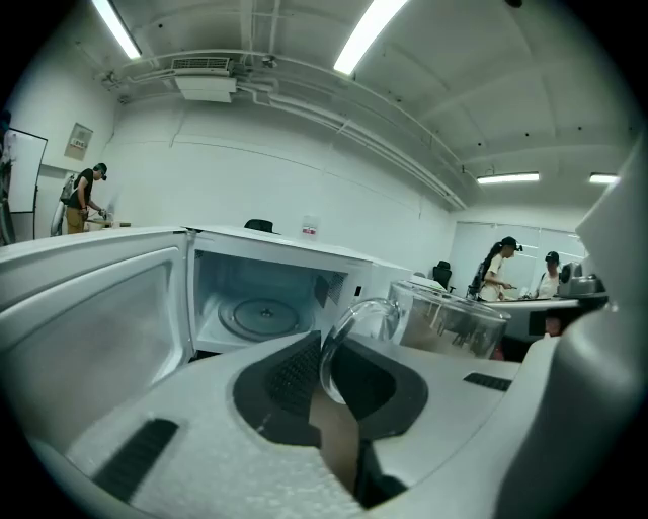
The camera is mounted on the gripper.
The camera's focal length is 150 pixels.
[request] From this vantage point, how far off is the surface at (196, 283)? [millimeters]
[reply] I'd say 225 millimeters.
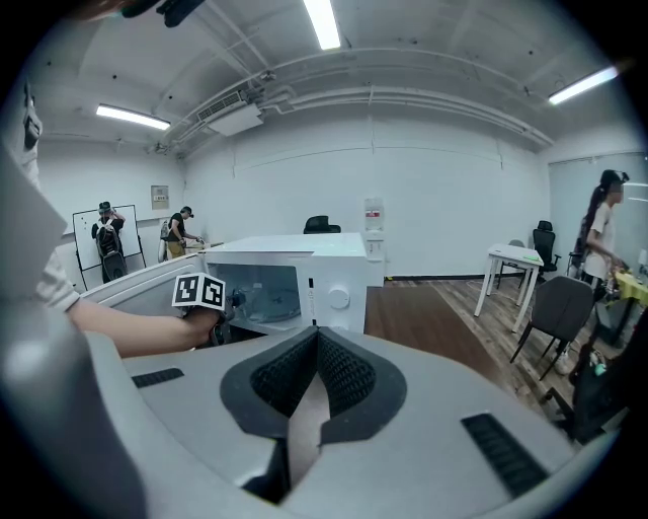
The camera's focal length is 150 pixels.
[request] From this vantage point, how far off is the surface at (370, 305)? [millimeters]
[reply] I'd say 536 millimeters.
